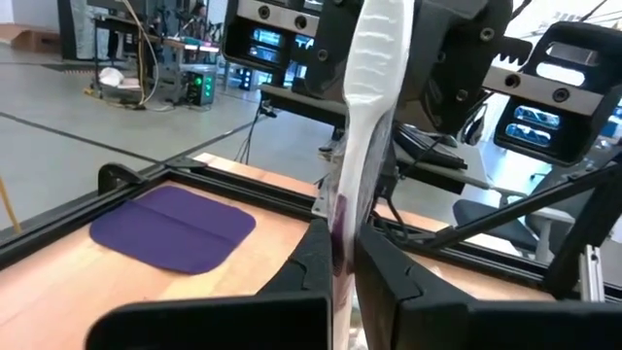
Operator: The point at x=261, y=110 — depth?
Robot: Approx. 4 ft.
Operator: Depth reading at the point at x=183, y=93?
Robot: Approx. 15 ft.
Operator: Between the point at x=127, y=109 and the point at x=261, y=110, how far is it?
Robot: Approx. 11 ft.
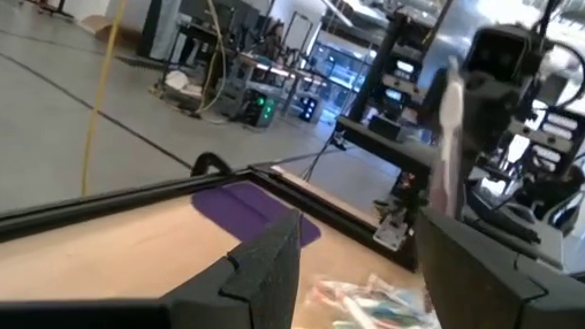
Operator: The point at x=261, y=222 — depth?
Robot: Approx. 2 ft.
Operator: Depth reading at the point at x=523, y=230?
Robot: Approx. 3 ft.
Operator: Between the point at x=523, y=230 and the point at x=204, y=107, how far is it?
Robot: Approx. 14 ft.
